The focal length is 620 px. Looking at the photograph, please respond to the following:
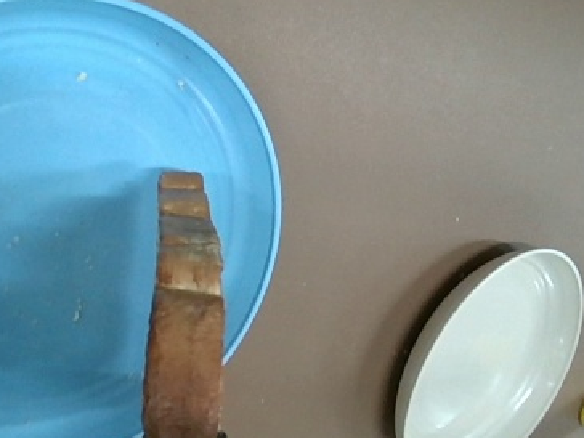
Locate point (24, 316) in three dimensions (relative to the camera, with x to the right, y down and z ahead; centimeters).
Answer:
(-11.3, 4.1, 25.1)

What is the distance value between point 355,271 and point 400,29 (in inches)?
5.57

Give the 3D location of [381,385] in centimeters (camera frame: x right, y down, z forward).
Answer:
(6.1, 11.7, 44.0)

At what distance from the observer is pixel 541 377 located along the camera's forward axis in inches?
21.56

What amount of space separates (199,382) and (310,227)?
8.62 inches

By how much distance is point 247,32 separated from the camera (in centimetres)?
28.7

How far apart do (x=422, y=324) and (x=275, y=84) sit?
22.3 cm

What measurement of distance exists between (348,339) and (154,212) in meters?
0.18

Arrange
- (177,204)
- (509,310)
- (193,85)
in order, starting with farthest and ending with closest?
(509,310), (193,85), (177,204)

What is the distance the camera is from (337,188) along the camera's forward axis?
35.4 centimetres

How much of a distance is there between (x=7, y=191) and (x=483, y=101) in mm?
298

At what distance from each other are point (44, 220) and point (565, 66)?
14.59 inches

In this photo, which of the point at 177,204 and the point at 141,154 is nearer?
the point at 177,204

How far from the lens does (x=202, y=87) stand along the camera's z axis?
262mm

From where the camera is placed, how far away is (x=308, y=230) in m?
0.35

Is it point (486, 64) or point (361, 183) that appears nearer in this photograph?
point (361, 183)

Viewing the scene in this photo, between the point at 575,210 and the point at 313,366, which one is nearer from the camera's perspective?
the point at 313,366

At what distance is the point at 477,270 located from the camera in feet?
1.46

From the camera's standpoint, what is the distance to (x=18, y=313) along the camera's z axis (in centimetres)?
24.9

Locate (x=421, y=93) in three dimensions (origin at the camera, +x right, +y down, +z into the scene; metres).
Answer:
(0.074, -0.072, 0.372)

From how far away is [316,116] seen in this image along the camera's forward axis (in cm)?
32.8

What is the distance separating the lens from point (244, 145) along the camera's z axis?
11.09 inches

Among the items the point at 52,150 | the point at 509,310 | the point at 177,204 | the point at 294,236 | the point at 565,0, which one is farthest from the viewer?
the point at 509,310
